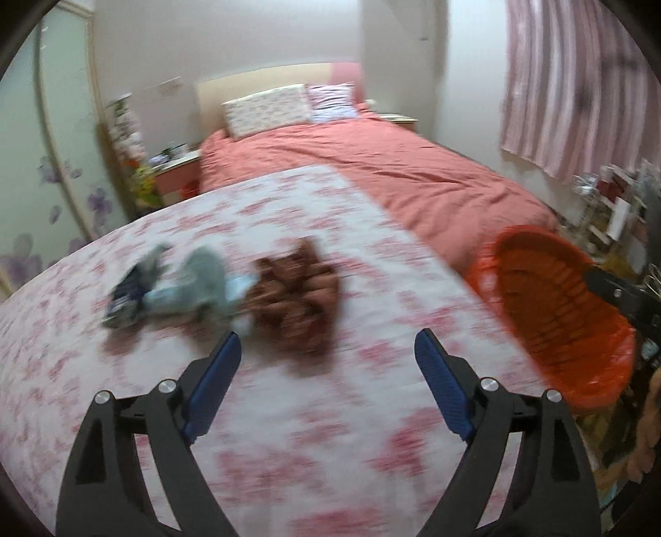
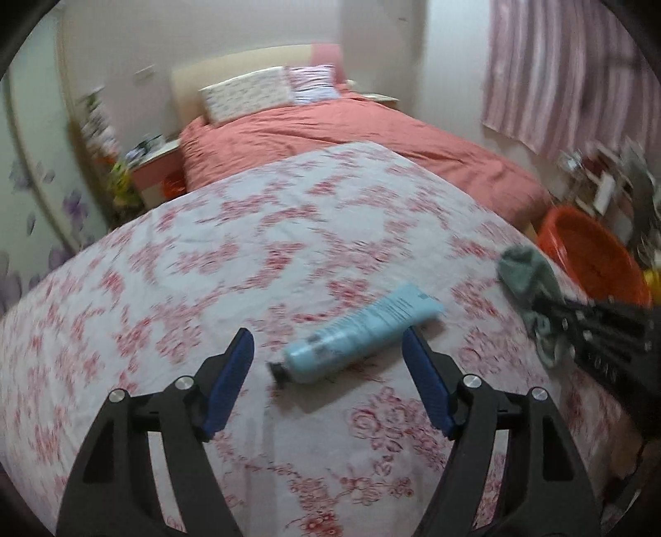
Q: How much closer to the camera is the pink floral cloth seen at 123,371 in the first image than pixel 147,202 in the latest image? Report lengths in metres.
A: 1.296 m
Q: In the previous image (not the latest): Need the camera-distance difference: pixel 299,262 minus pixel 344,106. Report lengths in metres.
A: Approx. -1.646 m
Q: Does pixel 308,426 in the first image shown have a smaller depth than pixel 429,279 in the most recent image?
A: Yes
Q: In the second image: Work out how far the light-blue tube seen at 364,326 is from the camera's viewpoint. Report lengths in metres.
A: Approx. 0.142 m
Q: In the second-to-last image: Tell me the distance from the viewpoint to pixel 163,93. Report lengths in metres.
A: Approx. 1.319 m
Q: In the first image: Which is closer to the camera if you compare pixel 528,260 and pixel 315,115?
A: Pixel 528,260
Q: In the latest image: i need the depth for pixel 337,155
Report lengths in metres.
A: Approx. 0.337 m
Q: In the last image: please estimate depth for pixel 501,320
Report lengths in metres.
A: Approx. 0.152 m
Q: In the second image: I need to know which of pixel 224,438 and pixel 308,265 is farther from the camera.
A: Pixel 308,265
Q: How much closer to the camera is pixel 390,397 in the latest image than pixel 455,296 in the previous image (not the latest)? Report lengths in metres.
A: 0.082 m
